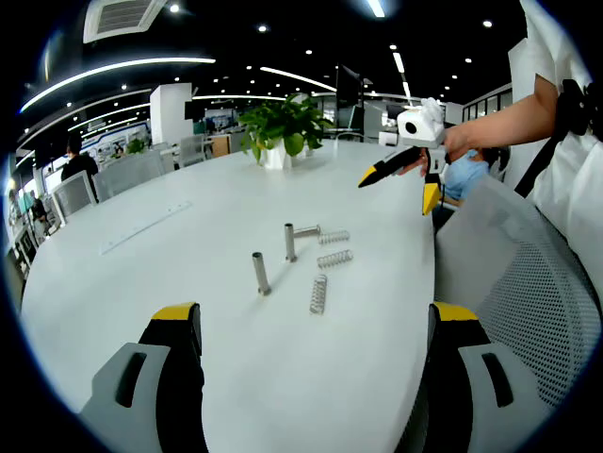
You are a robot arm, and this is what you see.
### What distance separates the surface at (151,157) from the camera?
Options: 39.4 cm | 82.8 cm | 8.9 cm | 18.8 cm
82.8 cm

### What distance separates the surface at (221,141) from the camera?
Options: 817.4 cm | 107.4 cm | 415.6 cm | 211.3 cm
415.6 cm

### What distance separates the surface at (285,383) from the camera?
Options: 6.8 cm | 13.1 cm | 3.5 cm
13.1 cm

